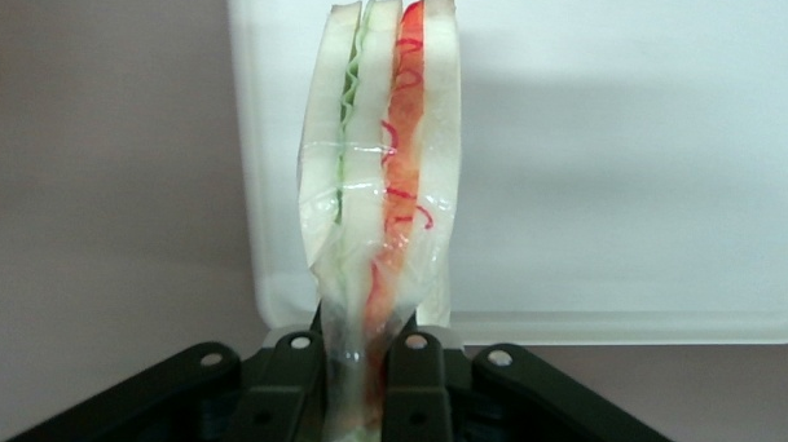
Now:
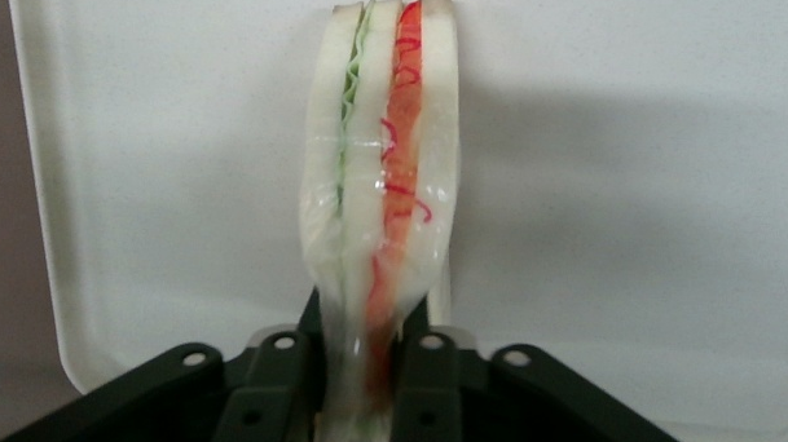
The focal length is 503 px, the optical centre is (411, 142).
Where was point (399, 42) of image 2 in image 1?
moved
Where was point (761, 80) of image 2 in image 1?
[771, 57]
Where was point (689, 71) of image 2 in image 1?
[721, 54]
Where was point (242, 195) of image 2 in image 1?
hidden
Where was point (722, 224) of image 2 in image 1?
[747, 161]
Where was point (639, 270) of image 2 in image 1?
[690, 200]
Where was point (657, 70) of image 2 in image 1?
[699, 55]
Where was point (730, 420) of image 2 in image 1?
[757, 306]
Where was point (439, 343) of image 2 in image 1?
on the gripper
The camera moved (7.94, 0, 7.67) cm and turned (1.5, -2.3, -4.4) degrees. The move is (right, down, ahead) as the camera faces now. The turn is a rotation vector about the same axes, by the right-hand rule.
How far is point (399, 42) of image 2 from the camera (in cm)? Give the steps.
Match in image 1: it moved, so can't triangulate
Depth by eye ≈ 15.2 cm
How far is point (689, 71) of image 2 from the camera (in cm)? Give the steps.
Match in image 1: (721, 54)
Lens distortion: small
Corrected for the turn = (721, 54) rotated by (-1.5, 2.3, 4.4) degrees = (754, 91)
Disparity in x = 754 − 689 = 65 px
Pixels from centre = 754 − 411 = 343 px
Depth = (focal length × move right − pixels from centre × move ahead) / disparity = (503 × 7.94 − 343 × 7.67) / 65 = (3993.82 − 2630.81) / 65 = 1363.01 / 65 = 21.0 cm
